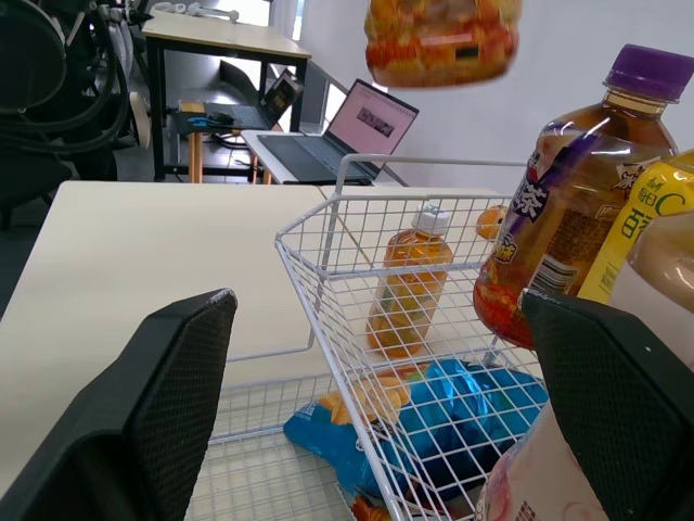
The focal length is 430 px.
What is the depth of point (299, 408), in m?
0.347
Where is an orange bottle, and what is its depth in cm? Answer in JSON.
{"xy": [406, 304], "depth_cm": 38.4}
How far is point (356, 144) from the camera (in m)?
1.280
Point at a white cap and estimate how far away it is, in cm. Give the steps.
Location: (429, 219)
Opposite edges: (426, 232), (437, 206)
Size in the image = sqrt((437 - 426)^2 + (232 - 206)^2) = 28 px
Physical size ≈ 2.4 cm
Distance = focal length * physical size / size in the image = 430 * 2.4 / 28 = 36.9 cm
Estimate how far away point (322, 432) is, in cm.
28.0
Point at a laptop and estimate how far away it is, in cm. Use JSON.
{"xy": [372, 119], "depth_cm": 126.8}
